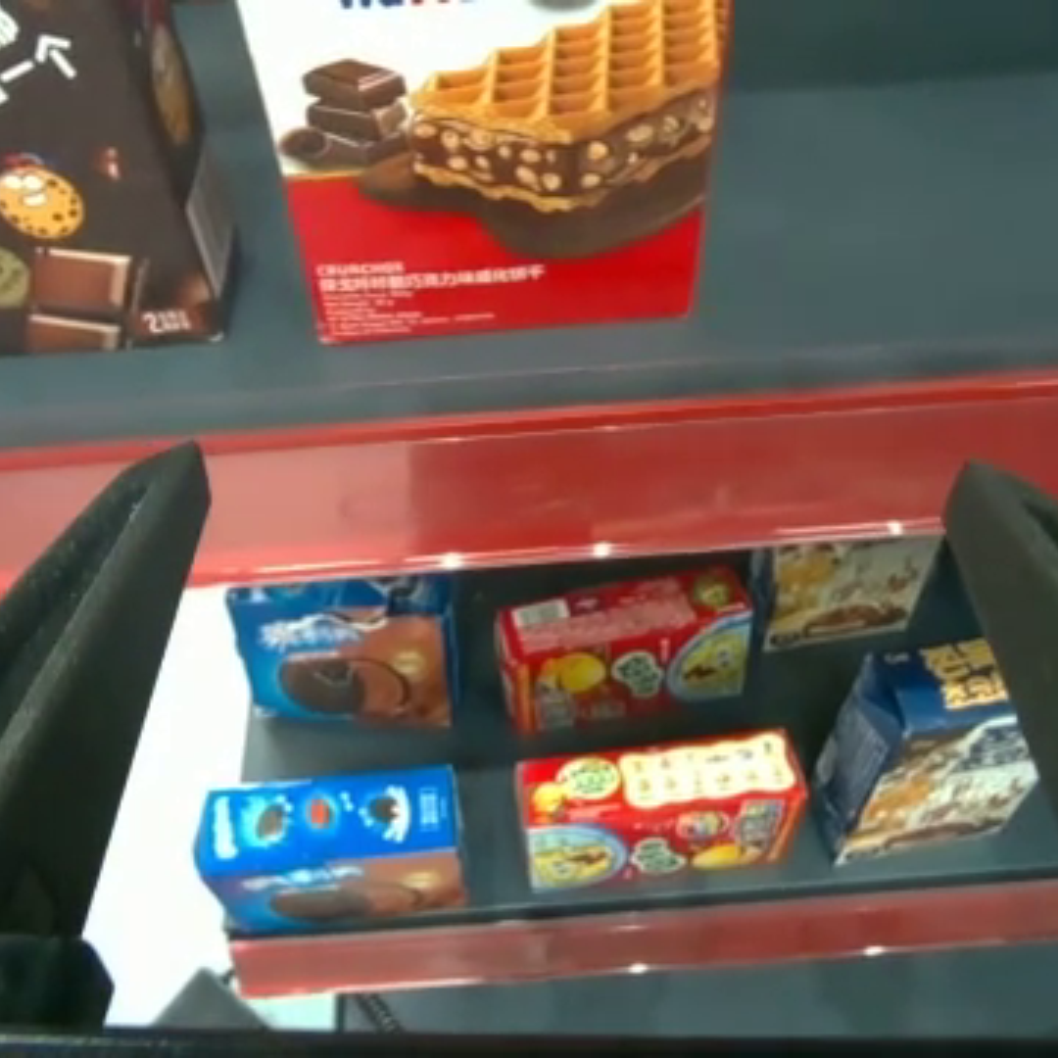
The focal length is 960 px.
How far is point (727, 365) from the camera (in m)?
0.204
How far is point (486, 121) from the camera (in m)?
0.180
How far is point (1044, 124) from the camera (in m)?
0.245
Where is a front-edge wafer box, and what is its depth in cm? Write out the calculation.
Pixel: (489, 121)
Opposite edges: (283, 171), (706, 171)
Apparent span = 706 - 283 = 423 px
Actual span: about 8.4 cm
Depth = focal length * actual span / apparent span = 960 * 8.4 / 423 = 19.1 cm
